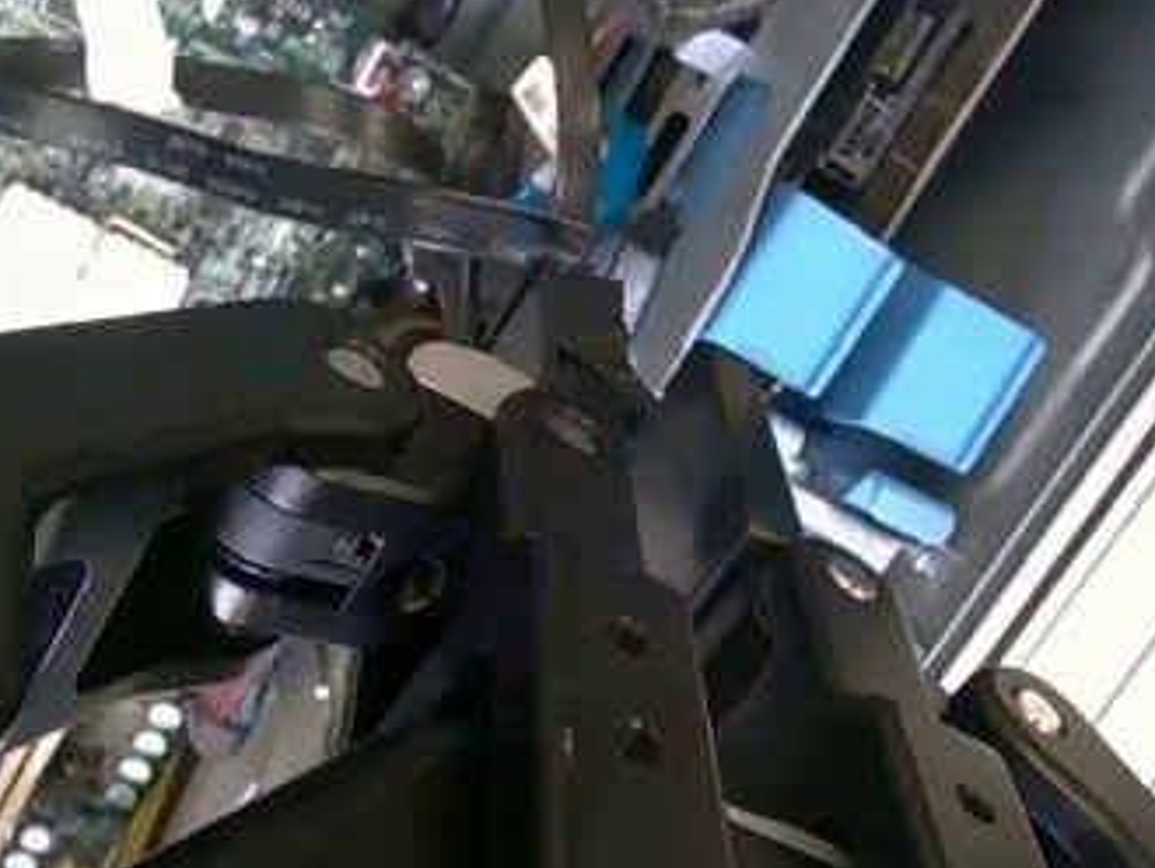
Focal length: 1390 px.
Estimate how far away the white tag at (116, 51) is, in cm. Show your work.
Real size ≈ 1.3 cm
Opposite edges: (85, 55), (172, 44)
Apparent size = sqrt((172 - 85)^2 + (55 - 44)^2) = 88 px
Distance from the camera = focal length * real size / apparent size = 1390 * 1.3 / 88 = 20.5 cm
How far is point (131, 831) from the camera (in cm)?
36.4
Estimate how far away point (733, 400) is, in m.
0.145
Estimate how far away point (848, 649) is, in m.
0.110
